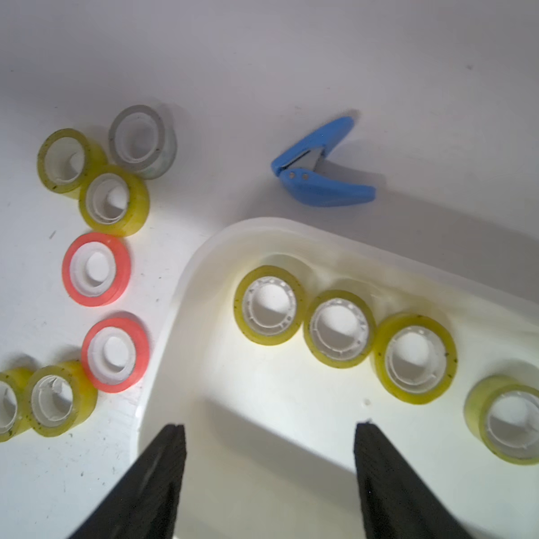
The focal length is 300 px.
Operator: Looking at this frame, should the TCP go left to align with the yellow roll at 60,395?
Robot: yes
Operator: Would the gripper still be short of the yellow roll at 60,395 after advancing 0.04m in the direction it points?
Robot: yes
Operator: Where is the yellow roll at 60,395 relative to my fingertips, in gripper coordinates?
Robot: left: 0.162m, down: 0.102m, forward: 0.106m
